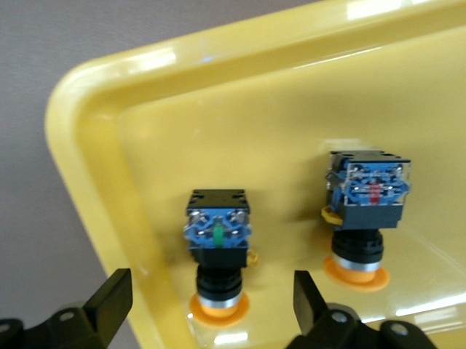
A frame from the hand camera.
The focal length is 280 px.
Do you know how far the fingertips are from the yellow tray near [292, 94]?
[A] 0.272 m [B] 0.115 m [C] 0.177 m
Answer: B
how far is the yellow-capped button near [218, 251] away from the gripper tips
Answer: 0.019 m
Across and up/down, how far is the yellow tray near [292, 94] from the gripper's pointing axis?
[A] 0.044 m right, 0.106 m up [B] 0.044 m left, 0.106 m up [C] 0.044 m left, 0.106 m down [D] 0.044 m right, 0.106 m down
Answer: A
